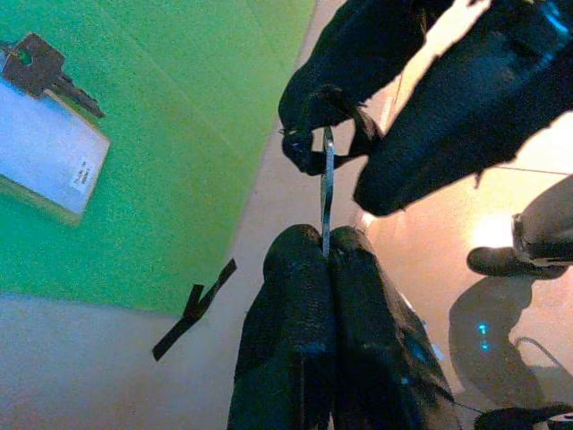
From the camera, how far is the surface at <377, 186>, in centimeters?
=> Depth: 8 centimeters.
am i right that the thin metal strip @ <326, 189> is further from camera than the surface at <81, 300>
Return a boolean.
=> false
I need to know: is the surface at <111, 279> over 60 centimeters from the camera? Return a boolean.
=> false
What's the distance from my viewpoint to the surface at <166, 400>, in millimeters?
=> I'd say 352 millimeters.
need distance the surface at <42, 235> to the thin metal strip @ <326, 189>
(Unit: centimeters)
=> 20 centimeters
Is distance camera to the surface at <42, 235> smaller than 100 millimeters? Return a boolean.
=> false
